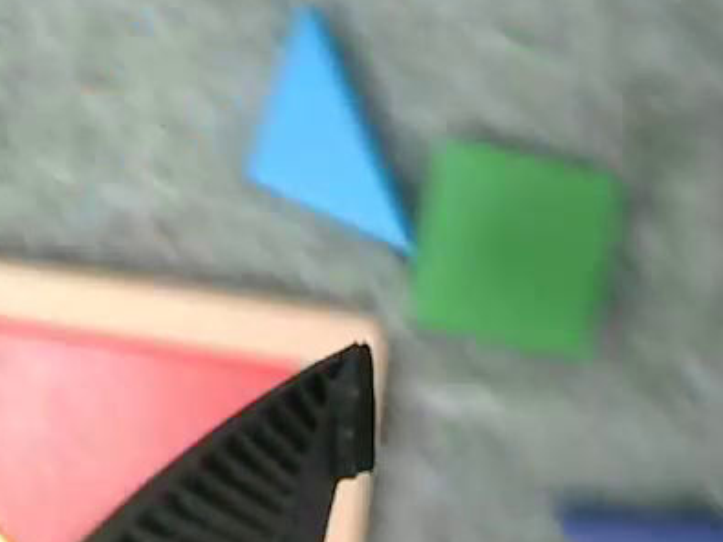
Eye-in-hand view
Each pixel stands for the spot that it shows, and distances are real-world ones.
spatial distance the point at (310, 141) to the point at (561, 74): 5.2 cm
distance camera to the point at (561, 74): 16.1 cm
depth reading for the point at (97, 41): 16.6 cm
the point at (676, 266) depth estimate: 16.4 cm
lens-to-point at (388, 220) distance: 15.8 cm
